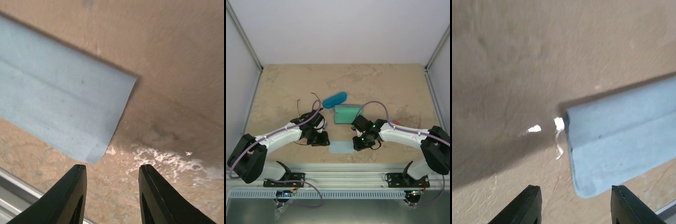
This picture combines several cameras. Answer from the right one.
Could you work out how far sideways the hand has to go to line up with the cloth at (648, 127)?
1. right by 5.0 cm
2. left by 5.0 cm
1
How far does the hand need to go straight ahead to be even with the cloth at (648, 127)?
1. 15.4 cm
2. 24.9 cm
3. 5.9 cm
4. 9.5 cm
3
